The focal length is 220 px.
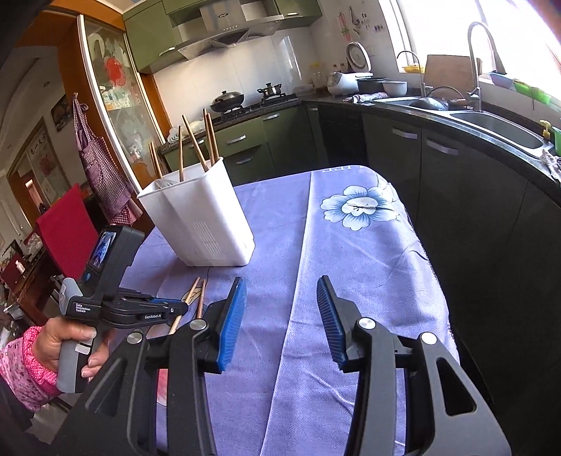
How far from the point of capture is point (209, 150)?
265mm

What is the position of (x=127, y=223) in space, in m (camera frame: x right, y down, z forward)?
(-1.072, -0.059, 1.261)

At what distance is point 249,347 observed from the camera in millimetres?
221

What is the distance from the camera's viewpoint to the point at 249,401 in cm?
16.9

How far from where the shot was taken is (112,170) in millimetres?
1021

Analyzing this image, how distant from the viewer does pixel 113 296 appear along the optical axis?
0.524 feet

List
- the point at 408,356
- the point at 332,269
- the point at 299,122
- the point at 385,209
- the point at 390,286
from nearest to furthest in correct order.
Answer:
the point at 408,356 → the point at 390,286 → the point at 332,269 → the point at 385,209 → the point at 299,122

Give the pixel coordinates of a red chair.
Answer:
[67, 235]

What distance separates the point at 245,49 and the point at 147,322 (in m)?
2.42

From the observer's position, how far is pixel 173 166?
1660 mm

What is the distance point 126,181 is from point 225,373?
54.96 inches

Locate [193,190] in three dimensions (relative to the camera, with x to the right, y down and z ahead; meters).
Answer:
(-0.103, -0.050, 0.244)

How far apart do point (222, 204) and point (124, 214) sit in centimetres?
137.1

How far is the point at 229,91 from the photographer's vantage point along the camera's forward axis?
1.84 meters

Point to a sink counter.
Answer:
(491, 119)

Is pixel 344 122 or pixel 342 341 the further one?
pixel 344 122

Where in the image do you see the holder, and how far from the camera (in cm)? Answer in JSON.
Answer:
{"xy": [207, 218], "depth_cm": 27.2}

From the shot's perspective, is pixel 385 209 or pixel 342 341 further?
pixel 385 209

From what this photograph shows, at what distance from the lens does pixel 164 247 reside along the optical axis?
44.7 cm

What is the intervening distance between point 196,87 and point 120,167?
1.29 m
